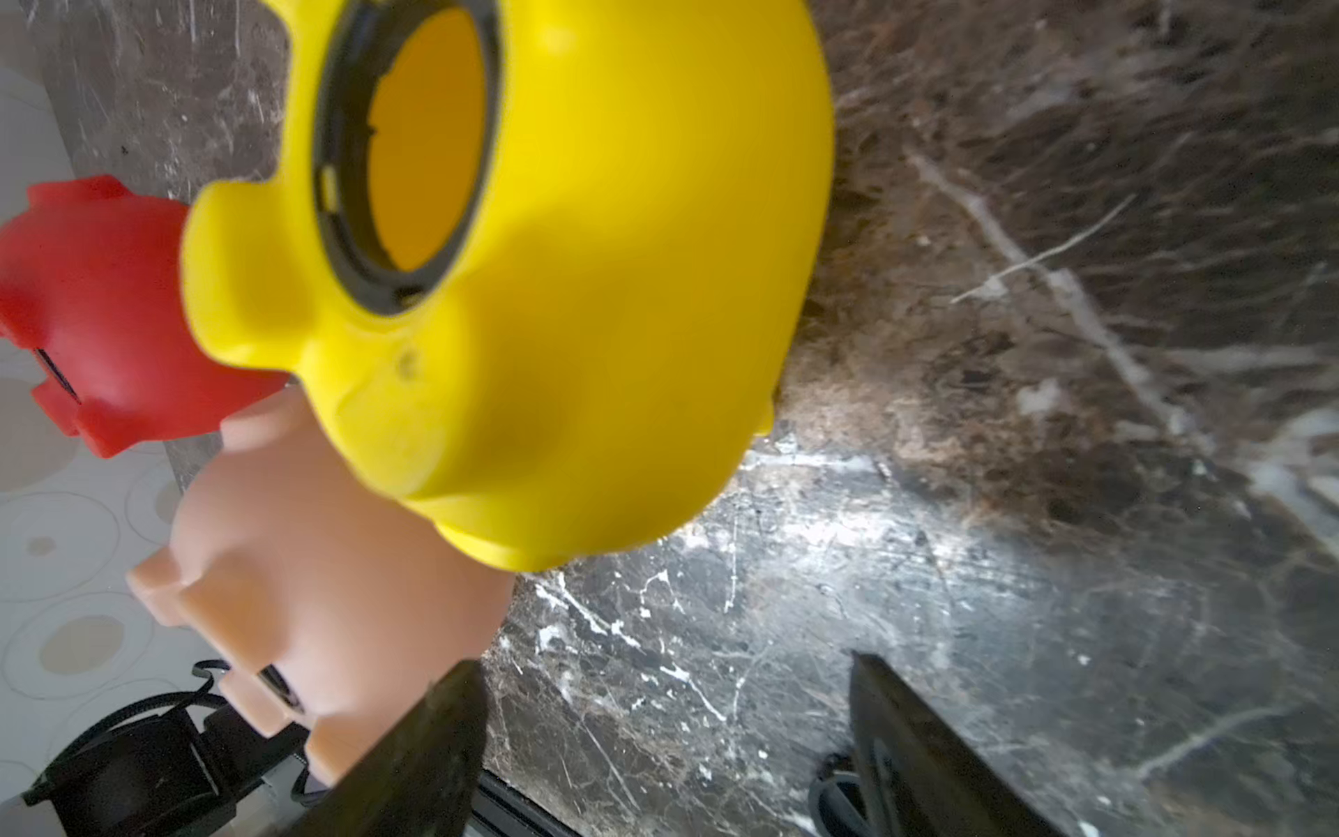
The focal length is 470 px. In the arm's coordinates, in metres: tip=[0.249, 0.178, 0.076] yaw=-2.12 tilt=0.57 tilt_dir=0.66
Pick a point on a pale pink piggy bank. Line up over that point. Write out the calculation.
Pale pink piggy bank: at (323, 585)
Where the gripper would land: (779, 531)
Gap right in the image: about -0.105 m
Gap up in the image: about -0.006 m
Image right, in the arm's axes = (cos(yaw), sin(yaw)) = (cos(-2.12), sin(-2.12)) = (-0.522, -0.853)
Image up, in the arm's axes = (-sin(yaw), cos(yaw)) = (0.853, -0.522)
Move = gap right * image right + gap up * image up = -0.105 * (-0.522, -0.853) + (-0.006) * (0.853, -0.522) = (0.050, 0.093) m
Goal = tip + move = (0.249, 0.178) + (0.050, 0.093) = (0.299, 0.271) m
Length of the move = sqrt(0.050^2 + 0.093^2) = 0.106 m
Lined up before the move (within 0.02 m)? 0.106 >= 0.02, so no
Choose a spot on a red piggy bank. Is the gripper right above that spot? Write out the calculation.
Red piggy bank: at (114, 350)
Where the gripper would land: (779, 531)
Gap right in the image: about -0.274 m
Gap up in the image: about 0.045 m
Image right, in the arm's axes = (cos(yaw), sin(yaw)) = (cos(-2.12), sin(-2.12)) = (-0.522, -0.853)
Image up, in the arm's axes = (-sin(yaw), cos(yaw)) = (0.853, -0.522)
Move = gap right * image right + gap up * image up = -0.274 * (-0.522, -0.853) + 0.045 * (0.853, -0.522) = (0.181, 0.210) m
Goal = tip + move = (0.249, 0.178) + (0.181, 0.210) = (0.430, 0.388) m
Length of the move = sqrt(0.181^2 + 0.210^2) = 0.277 m
Lined up (within 0.02 m)? 0.277 >= 0.02, so no
